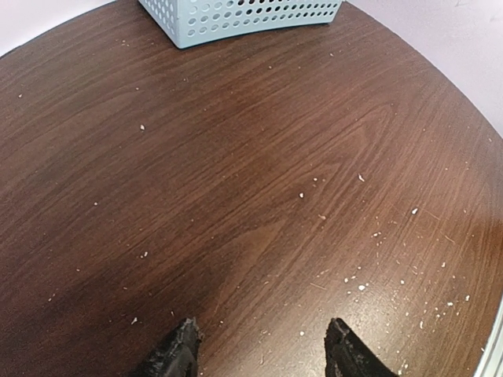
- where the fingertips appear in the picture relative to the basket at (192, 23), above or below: below
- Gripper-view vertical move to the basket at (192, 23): up
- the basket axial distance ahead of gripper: 23.0 centimetres
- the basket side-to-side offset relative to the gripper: 7.4 centimetres left
